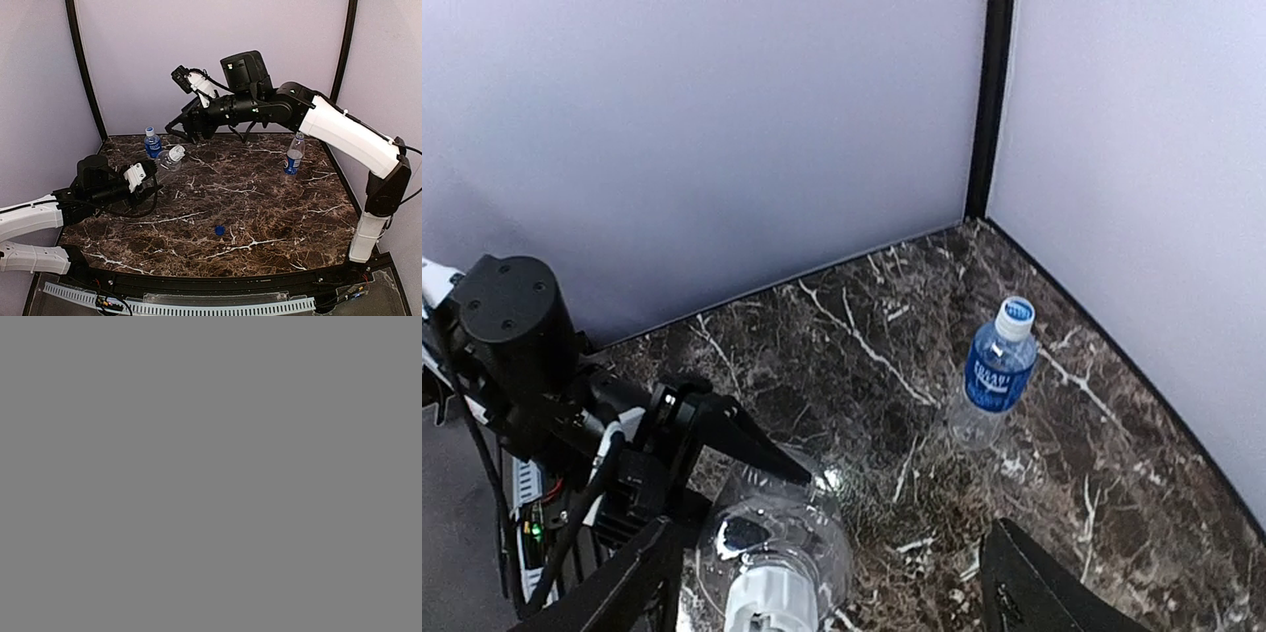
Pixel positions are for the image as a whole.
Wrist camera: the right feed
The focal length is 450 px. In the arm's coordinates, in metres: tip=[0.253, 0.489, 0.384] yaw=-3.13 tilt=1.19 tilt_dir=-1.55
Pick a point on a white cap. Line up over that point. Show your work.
White cap: pixel (770, 605)
Where the gripper would land: (849, 629)
Error right in the image ≈ -0.022 m
Error up in the image ≈ -0.009 m, after correcting for the viewing angle (in raw pixels, the point is above the landing spot)
Image right, in the arm's axes = (cos(yaw), sin(yaw)) = (cos(-3.13), sin(-3.13)) = (-1.000, -0.012)
Image up, in the arm's axes = (-sin(yaw), cos(yaw)) = (0.012, -1.000)
Move = error right × image right + error up × image up = -0.022 × (-1.000, -0.012) + (-0.009) × (0.012, -1.000) = (0.022, 0.009) m
Target = tip + move = (0.253, 0.489) + (0.022, 0.009) = (0.275, 0.498) m
Length of the move = √(0.022² + 0.009²) = 0.024 m
Lined up before the move (within 0.02 m)? 0.024 ≥ 0.02, so no
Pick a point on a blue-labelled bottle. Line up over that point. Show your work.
Blue-labelled bottle: pixel (998, 368)
Where the gripper would land: (849, 629)
Error right in the image ≈ 0.136 m
Error up in the image ≈ 0.193 m
Image right, in the arm's axes = (cos(yaw), sin(yaw)) = (cos(-3.13), sin(-3.13)) = (-1.000, -0.012)
Image up, in the arm's axes = (-sin(yaw), cos(yaw)) = (0.012, -1.000)
Move = error right × image right + error up × image up = 0.136 × (-1.000, -0.012) + 0.193 × (0.012, -1.000) = (-0.134, -0.195) m
Target = tip + move = (0.253, 0.489) + (-0.134, -0.195) = (0.119, 0.294) m
Length of the move = √((-0.134)² + (-0.195)²) = 0.237 m
Lined up before the move (within 0.02 m)? 0.237 ≥ 0.02, so no
